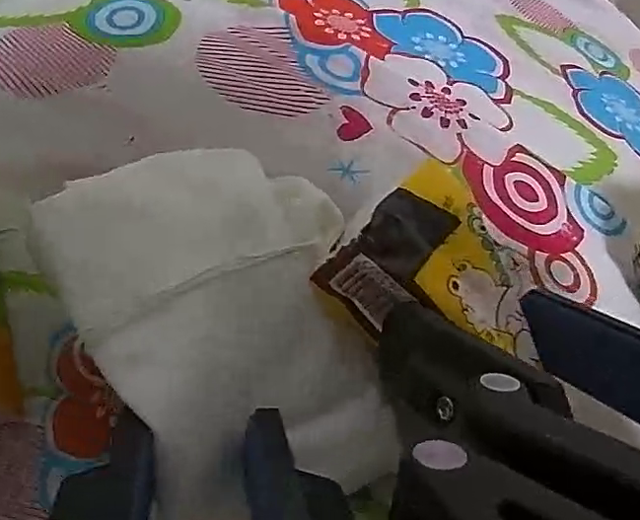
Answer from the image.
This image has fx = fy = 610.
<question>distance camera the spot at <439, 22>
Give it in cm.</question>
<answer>~30.3 centimetres</answer>
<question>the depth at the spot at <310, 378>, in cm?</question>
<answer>~12.8 centimetres</answer>
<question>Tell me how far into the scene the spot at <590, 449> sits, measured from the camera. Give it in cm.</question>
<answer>~7.3 centimetres</answer>
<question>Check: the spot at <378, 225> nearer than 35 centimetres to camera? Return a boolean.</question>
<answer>true</answer>
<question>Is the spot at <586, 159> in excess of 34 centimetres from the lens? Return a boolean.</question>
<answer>false</answer>
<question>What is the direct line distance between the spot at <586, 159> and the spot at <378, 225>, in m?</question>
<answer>~0.163 metres</answer>
